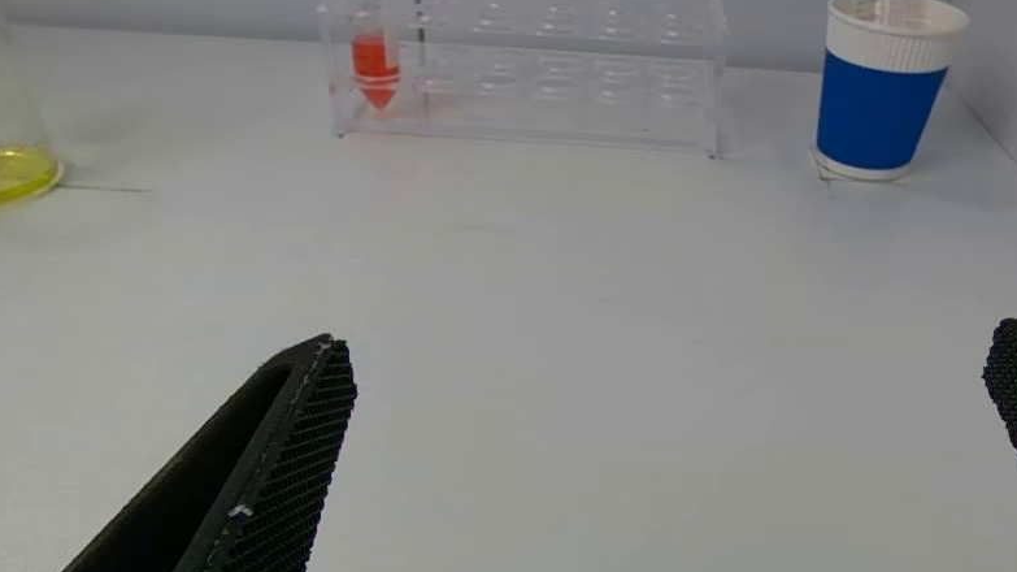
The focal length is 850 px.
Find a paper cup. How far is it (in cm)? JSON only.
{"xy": [885, 61], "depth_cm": 45.2}
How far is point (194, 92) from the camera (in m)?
0.563
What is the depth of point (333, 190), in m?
0.460
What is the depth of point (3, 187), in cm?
42.7
